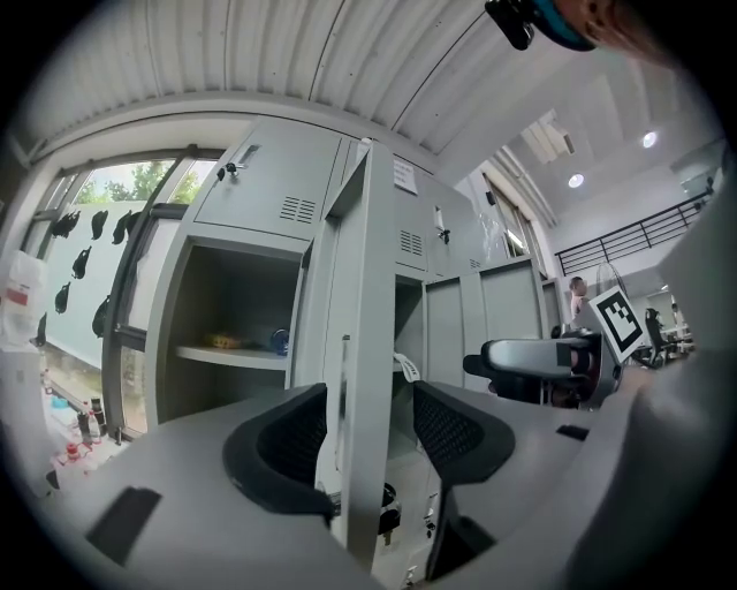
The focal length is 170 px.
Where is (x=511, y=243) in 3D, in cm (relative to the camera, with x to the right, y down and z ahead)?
(250.5, -90.6, 243.3)

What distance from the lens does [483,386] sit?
0.275 metres

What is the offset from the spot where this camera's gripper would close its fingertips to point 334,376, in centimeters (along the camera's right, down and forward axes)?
(-3.2, 0.7, 1.2)

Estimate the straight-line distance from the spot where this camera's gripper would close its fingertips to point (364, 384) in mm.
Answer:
39

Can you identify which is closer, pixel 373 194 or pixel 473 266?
pixel 373 194

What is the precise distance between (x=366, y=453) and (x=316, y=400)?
0.036 m

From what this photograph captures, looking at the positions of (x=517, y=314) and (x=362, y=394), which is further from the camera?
(x=517, y=314)

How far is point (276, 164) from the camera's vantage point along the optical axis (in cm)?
34.1

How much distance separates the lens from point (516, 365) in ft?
0.346

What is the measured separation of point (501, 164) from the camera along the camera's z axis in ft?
9.108

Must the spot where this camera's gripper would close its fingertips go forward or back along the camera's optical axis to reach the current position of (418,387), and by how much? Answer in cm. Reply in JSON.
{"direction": "back", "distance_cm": 2.4}

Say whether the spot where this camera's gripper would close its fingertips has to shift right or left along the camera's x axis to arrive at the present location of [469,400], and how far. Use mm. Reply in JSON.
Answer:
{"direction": "right", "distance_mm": 35}

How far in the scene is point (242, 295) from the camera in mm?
522

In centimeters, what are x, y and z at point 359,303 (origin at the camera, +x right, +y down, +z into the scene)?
(-0.3, 0.4, 8.4)

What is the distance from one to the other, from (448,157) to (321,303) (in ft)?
5.840

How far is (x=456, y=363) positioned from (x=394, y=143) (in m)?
1.626

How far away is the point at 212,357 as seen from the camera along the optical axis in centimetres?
22.1

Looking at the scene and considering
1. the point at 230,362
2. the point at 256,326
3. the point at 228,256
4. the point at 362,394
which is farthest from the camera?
the point at 256,326

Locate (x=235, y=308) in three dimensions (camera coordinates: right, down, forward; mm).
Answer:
(-444, 41, 506)

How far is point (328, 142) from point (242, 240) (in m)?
0.408

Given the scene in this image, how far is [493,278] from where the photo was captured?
30.8 centimetres

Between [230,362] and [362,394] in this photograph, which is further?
[230,362]

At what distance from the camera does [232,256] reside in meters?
0.324

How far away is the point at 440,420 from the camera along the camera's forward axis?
0.064m

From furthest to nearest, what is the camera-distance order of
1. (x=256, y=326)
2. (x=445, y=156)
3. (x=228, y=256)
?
(x=445, y=156) > (x=256, y=326) > (x=228, y=256)

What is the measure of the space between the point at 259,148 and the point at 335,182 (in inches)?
9.21

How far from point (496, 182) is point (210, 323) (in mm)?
5214
